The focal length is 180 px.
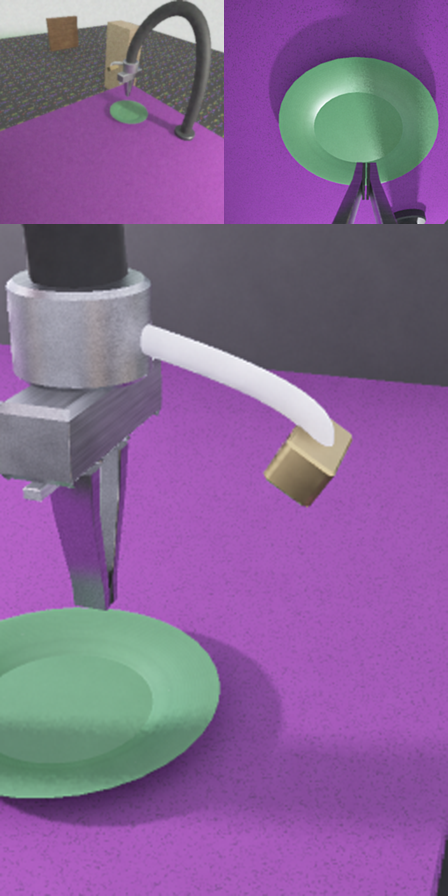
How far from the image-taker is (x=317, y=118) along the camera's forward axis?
0.219 m

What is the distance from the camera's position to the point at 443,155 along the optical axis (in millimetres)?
235

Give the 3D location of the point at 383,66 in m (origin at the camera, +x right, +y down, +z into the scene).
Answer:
(0.043, -0.042, 0.164)

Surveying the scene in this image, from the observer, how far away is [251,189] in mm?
349

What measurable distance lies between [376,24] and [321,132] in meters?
0.141

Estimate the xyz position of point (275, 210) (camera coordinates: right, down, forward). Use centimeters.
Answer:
(-15.4, 23.3, 39.0)

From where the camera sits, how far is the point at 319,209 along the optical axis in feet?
1.161

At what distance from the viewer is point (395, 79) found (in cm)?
17.0

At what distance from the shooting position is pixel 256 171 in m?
0.306

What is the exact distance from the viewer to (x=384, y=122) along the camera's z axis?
210 millimetres

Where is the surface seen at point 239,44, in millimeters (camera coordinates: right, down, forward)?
(-113, -75, 184)

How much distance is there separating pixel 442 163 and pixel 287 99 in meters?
0.240

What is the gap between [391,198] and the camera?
30.5 centimetres

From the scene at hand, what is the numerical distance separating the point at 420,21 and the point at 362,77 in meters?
0.079

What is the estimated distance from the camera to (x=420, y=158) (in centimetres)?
22.1
